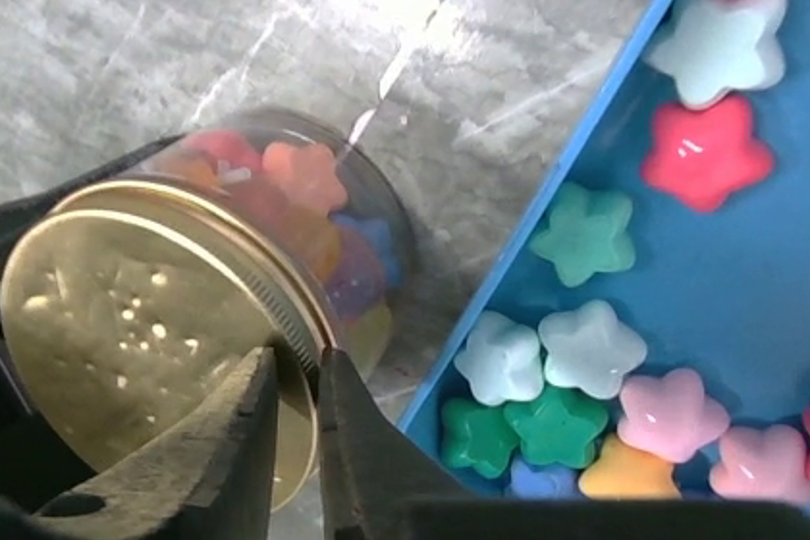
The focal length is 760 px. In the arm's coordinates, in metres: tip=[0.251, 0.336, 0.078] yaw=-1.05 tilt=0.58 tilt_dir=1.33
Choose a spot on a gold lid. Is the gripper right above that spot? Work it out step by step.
Gold lid: at (139, 292)
Going straight down, the gripper lands at: (295, 367)
Error right in the picture: about -0.033 m
Error up in the picture: about 0.011 m
Picture right, in the arm's axes = (cos(yaw), sin(yaw)) = (cos(-1.05), sin(-1.05)) = (0.498, -0.867)
Picture up, in the arm's axes = (-sin(yaw), cos(yaw)) = (0.867, 0.498)
Move = error right * picture right + error up * picture up = -0.033 * (0.498, -0.867) + 0.011 * (0.867, 0.498) = (-0.007, 0.034) m
New position = tip + move = (0.251, 0.336) + (-0.007, 0.034) = (0.244, 0.370) m
Length of the move = sqrt((-0.007)^2 + 0.034^2) = 0.035 m
Lined up (within 0.02 m)? 0.035 >= 0.02, so no
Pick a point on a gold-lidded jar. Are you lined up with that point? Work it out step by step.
Gold-lidded jar: at (255, 234)
Going straight down, the gripper lands at: (295, 367)
Error right in the picture: about -0.012 m
Error up in the picture: about 0.023 m
Picture right, in the arm's axes = (cos(yaw), sin(yaw)) = (cos(-1.05), sin(-1.05)) = (0.498, -0.867)
Picture up, in the arm's axes = (-sin(yaw), cos(yaw)) = (0.867, 0.498)
Move = error right * picture right + error up * picture up = -0.012 * (0.498, -0.867) + 0.023 * (0.867, 0.498) = (0.014, 0.022) m
New position = tip + move = (0.251, 0.336) + (0.014, 0.022) = (0.265, 0.358) m
Length of the move = sqrt(0.014^2 + 0.022^2) = 0.026 m
Lined up (within 0.02 m)? 0.026 >= 0.02, so no
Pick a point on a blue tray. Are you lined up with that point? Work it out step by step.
Blue tray: at (785, 296)
Going straight down, the gripper lands at: (295, 367)
Error right in the picture: about 0.087 m
Error up in the picture: about 0.005 m
Picture right, in the arm's axes = (cos(yaw), sin(yaw)) = (cos(-1.05), sin(-1.05)) = (0.498, -0.867)
Picture up, in the arm's axes = (-sin(yaw), cos(yaw)) = (0.867, 0.498)
Move = error right * picture right + error up * picture up = 0.087 * (0.498, -0.867) + 0.005 * (0.867, 0.498) = (0.048, -0.073) m
New position = tip + move = (0.251, 0.336) + (0.048, -0.073) = (0.299, 0.263) m
Length of the move = sqrt(0.048^2 + (-0.073)^2) = 0.087 m
Lined up (within 0.02 m)? 0.087 >= 0.02, so no
